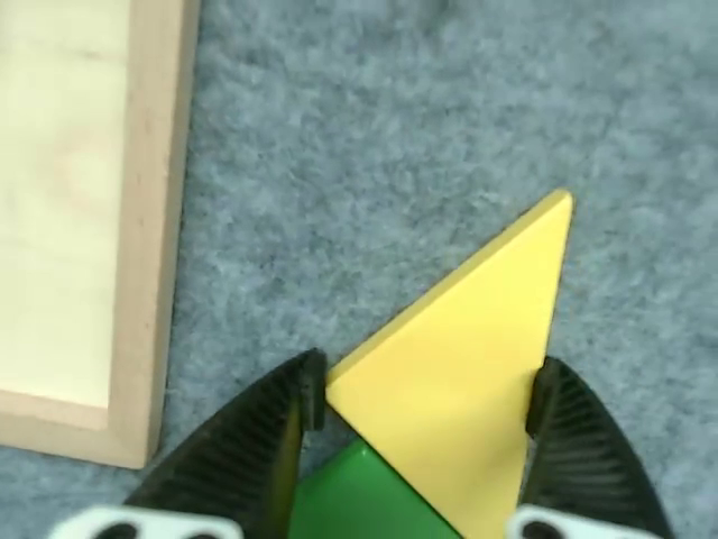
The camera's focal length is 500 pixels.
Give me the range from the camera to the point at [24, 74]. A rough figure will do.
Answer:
I'd say 4 inches.
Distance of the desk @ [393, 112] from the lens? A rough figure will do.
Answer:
Around 4 inches.
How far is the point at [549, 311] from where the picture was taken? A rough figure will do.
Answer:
Estimated at 4 inches.
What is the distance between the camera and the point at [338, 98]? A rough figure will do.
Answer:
4 inches.
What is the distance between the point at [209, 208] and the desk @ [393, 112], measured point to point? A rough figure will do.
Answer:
2 inches or so.
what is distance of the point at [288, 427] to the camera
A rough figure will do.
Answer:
Its depth is about 4 inches.
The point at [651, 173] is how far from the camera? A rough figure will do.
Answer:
Maybe 4 inches.
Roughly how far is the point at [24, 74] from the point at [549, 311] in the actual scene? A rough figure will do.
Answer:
~5 inches
